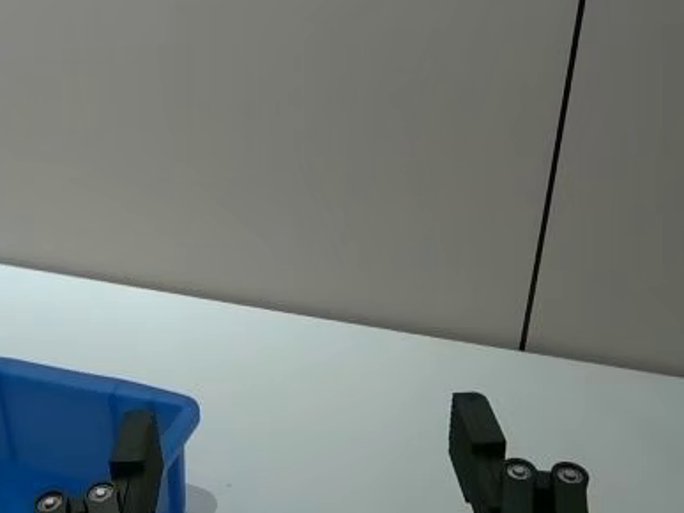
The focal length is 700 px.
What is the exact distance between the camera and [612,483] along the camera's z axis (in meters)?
0.448

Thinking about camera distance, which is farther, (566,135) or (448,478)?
(566,135)

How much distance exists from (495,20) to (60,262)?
0.449 meters

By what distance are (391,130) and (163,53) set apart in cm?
19.5

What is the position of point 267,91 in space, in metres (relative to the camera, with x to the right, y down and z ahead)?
(-0.059, -0.131, 0.548)

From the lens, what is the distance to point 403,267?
0.584m

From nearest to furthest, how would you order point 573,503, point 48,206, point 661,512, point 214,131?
point 573,503
point 661,512
point 214,131
point 48,206

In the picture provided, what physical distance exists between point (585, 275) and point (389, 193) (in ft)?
0.534

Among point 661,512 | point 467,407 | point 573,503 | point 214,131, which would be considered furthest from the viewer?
point 214,131

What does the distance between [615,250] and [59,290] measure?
472 millimetres

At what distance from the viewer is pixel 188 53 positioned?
54.9cm

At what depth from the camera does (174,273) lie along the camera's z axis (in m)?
0.634

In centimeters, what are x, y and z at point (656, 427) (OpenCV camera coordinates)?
(21.7, 11.8, 50.2)

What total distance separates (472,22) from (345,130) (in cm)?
12.2

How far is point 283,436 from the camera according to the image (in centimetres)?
46.7

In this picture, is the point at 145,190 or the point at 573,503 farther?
the point at 145,190

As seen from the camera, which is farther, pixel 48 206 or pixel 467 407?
pixel 48 206

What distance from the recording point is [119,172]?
1.985 feet

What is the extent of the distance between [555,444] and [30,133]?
0.504 meters

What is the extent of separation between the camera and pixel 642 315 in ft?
1.816

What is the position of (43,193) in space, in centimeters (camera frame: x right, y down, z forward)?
(-28.1, -5.9, 63.2)

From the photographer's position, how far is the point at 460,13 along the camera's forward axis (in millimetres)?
496

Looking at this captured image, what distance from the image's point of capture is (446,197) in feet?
1.809
